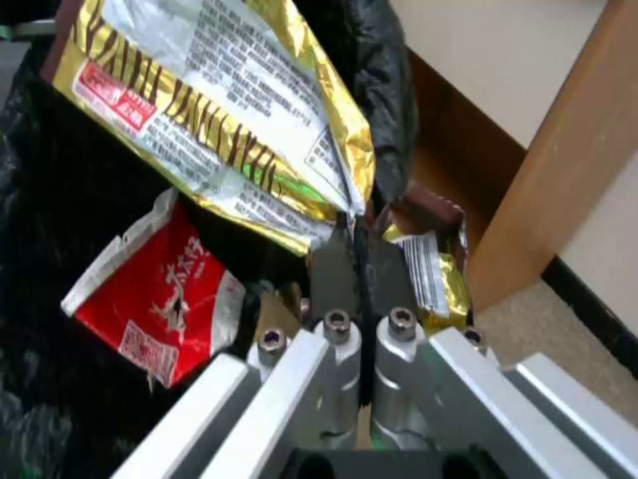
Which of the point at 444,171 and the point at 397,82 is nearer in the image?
the point at 397,82

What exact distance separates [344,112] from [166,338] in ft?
0.598

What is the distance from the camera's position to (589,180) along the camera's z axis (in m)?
0.523

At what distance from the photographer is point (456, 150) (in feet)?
2.747

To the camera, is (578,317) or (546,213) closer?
(546,213)

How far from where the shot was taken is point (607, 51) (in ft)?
1.142

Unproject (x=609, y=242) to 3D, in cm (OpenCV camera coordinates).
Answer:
(55.3, 0.3, 61.1)

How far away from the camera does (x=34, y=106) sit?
0.213 m

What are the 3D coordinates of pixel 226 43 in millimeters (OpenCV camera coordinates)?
(-34, -53, 116)

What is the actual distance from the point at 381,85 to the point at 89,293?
18.2 cm

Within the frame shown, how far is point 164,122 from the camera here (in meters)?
0.117

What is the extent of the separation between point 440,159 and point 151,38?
774 millimetres

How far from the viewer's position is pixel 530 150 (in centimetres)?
41.0

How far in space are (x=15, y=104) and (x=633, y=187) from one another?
32.85 inches

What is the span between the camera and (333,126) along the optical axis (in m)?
0.117

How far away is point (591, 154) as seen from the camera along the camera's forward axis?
1.537ft

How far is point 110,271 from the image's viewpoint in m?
0.203

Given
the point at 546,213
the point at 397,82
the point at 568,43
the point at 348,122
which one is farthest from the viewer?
the point at 546,213

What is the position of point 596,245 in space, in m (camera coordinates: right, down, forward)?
(0.544, 0.008, 0.629)

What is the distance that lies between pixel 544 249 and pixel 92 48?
2.346 ft

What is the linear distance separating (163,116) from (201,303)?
0.161 meters

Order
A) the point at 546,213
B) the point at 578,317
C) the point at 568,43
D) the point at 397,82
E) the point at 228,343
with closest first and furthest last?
1. the point at 397,82
2. the point at 228,343
3. the point at 568,43
4. the point at 546,213
5. the point at 578,317
